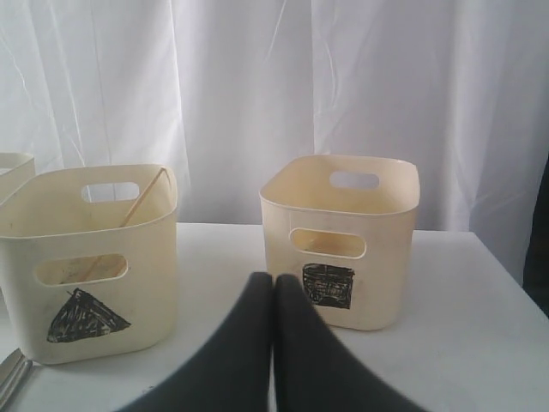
what is distance of the square bin at (343, 233) to the camera 43.3 centimetres.
nearer the camera? the spot at (395, 110) or the spot at (236, 317) The spot at (236, 317).
Which one is closer to the lens, the spot at (92, 176) or the spot at (509, 257), in this image? The spot at (92, 176).
